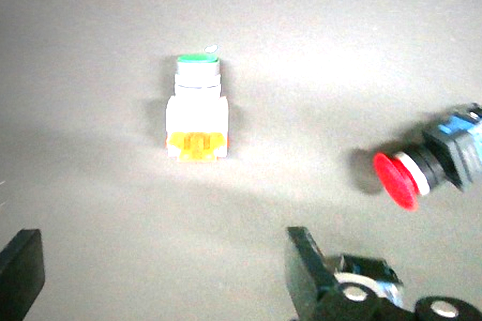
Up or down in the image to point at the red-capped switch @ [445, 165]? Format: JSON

{"answer": "up"}

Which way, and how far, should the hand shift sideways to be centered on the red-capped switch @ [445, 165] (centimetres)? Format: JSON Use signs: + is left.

{"left_cm": -16.8}

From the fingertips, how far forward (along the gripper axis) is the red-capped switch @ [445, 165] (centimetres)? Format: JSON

{"answer_cm": 9.4}

